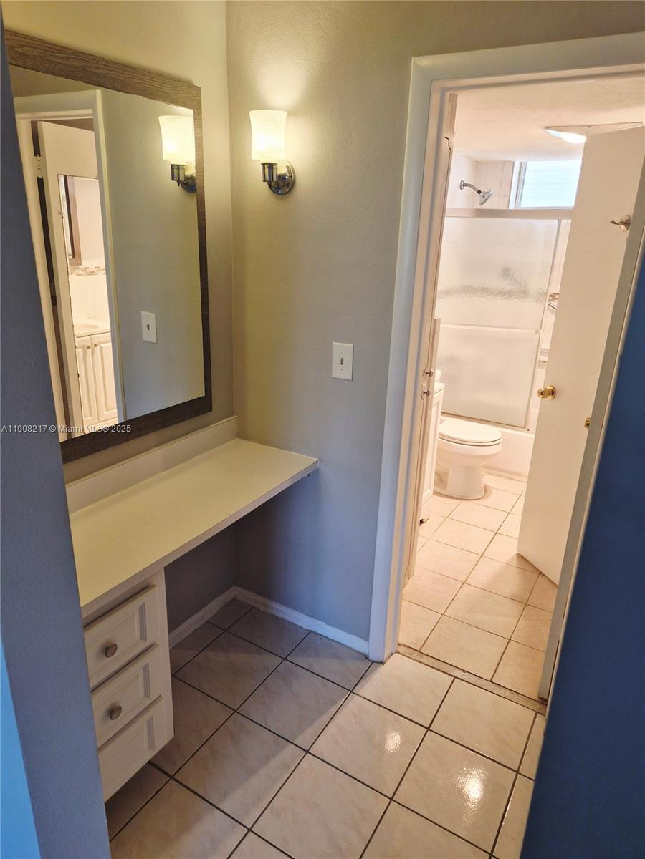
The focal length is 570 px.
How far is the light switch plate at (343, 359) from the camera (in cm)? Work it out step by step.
Endpoints: (342, 343), (341, 380)
Actual size ≈ 13.0 cm
Size in the image = √((342 - 341)² + (380 - 343)²) = 37 px
Distance = focal length · actual size / size in the image = 570 · 13.0 / 37 = 200.3 cm
